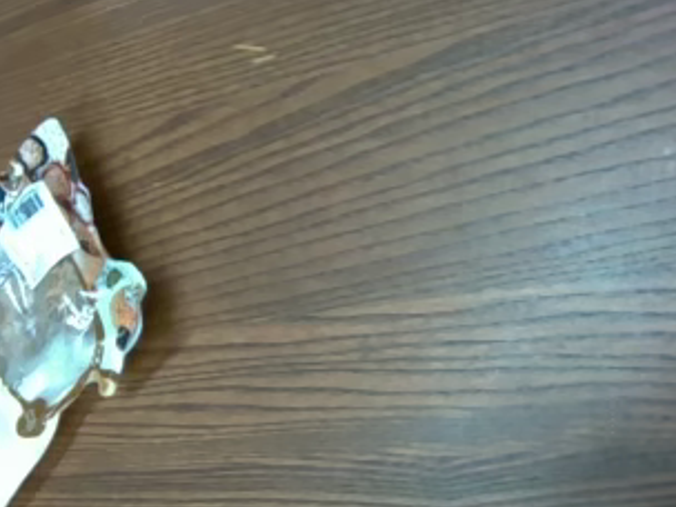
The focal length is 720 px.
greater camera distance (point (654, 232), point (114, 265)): point (114, 265)
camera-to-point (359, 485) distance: 13.3 inches
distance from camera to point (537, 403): 12.4 inches
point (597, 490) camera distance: 11.9 inches
